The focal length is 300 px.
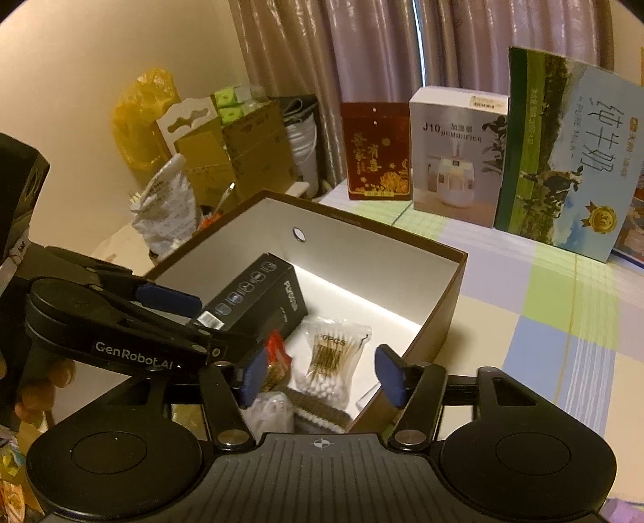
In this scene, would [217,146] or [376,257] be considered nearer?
[376,257]

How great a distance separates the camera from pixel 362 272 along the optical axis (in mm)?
318

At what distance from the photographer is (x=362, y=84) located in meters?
1.195

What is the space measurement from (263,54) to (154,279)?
5.416 ft

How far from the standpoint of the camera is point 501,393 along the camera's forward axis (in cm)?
7.3

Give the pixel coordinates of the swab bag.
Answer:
(332, 358)

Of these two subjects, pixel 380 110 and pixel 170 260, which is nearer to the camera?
pixel 170 260

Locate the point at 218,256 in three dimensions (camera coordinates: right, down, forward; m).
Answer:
(-0.118, -0.024, 0.327)

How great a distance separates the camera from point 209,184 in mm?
1024

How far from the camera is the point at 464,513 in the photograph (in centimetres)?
3.4

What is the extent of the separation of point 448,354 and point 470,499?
0.266 metres

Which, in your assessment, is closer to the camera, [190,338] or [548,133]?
[190,338]

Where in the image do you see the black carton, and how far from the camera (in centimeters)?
(258, 302), 26.9 centimeters

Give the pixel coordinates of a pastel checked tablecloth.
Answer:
(543, 322)

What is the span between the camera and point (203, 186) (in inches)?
40.77

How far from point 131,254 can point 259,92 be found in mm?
884

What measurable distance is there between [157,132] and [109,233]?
1.967ft

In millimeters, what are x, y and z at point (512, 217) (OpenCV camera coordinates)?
(271, -87, 365)

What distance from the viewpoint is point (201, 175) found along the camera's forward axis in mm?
1004

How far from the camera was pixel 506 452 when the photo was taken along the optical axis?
4.5 cm
